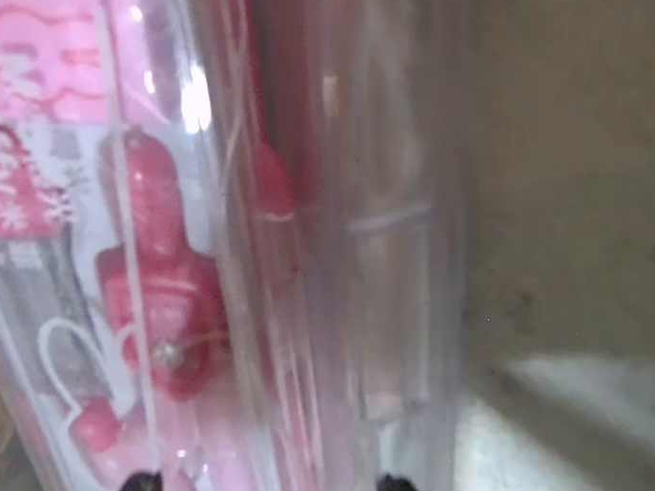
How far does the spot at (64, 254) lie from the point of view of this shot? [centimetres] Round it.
The depth is 9 cm.
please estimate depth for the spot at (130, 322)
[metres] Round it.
The spot at (130, 322) sits about 0.10 m away.
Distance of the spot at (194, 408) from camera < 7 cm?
No
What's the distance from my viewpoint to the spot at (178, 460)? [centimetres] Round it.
Depth: 11 cm.
